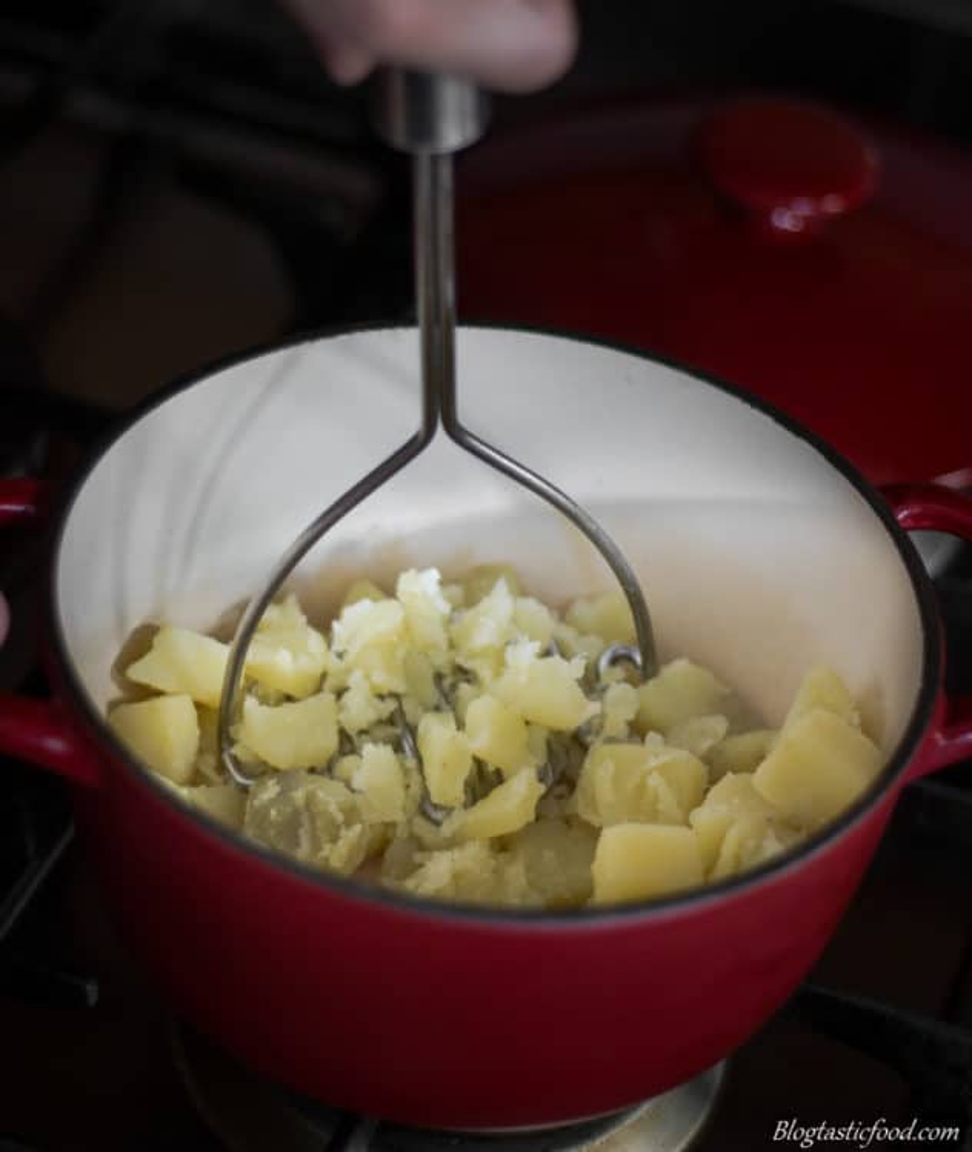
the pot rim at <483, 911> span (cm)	20.2
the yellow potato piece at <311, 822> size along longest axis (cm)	3.7
